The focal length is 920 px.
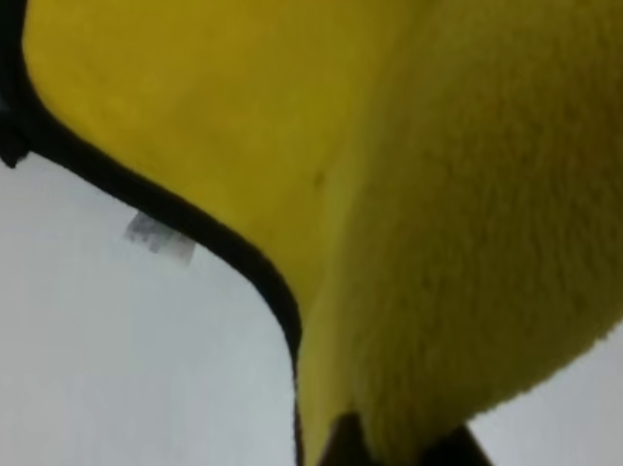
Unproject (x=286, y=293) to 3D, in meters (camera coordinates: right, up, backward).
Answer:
(-0.008, -0.018, -0.277)

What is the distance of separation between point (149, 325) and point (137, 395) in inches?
0.95

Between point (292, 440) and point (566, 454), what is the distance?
82mm

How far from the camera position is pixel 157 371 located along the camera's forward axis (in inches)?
11.53

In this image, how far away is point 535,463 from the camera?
268 mm

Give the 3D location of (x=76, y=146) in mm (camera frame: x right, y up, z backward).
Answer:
(-70, 26, -282)

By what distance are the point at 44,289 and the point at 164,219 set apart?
0.158ft

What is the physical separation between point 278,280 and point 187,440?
6.4 cm

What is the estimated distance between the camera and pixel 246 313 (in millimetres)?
281

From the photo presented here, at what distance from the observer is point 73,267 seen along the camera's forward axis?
0.293 meters

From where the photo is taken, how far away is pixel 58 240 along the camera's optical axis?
0.292m

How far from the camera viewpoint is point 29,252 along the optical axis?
0.296 m

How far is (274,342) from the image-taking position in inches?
11.04

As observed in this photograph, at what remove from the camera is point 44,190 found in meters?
0.290

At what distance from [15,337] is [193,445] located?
0.221ft

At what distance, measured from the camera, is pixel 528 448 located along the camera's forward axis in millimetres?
267

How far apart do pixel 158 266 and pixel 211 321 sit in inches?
0.92

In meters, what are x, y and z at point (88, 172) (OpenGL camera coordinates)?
(-0.067, 0.018, -0.285)
